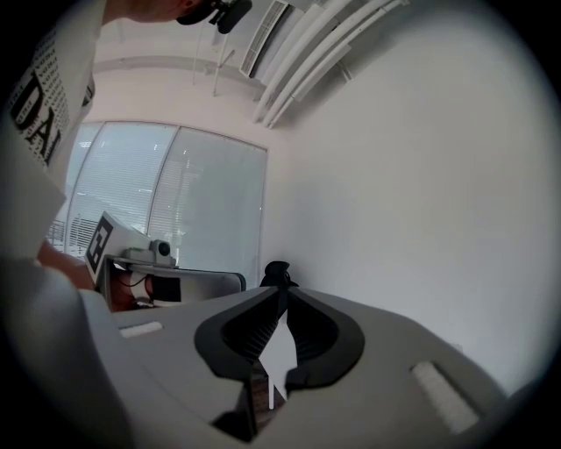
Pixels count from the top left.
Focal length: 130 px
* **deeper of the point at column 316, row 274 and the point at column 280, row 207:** point at column 280, row 207
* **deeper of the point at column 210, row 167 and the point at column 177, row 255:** point at column 210, row 167
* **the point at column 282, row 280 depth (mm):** 1068
